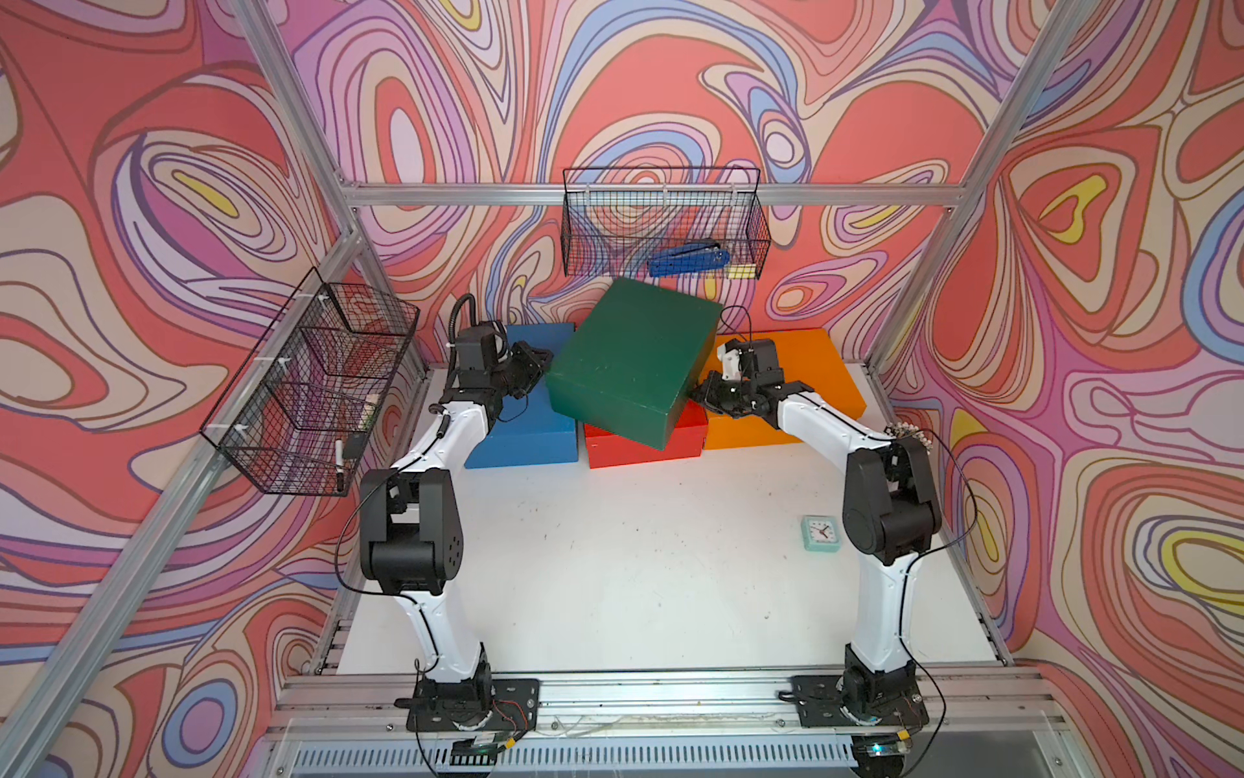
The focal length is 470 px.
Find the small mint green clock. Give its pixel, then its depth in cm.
(821, 537), 91.1 cm
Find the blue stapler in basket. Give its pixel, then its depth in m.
(692, 257), 0.831 m
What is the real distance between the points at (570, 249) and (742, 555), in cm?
67.3
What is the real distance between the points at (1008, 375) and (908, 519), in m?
0.467
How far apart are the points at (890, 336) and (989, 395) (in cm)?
34.0
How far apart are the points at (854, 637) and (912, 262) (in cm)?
81.1
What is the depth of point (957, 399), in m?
0.958
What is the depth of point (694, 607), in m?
0.850
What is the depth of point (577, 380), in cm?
88.4
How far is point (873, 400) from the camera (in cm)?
116.1
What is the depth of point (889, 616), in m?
0.609
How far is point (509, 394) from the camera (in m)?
0.821
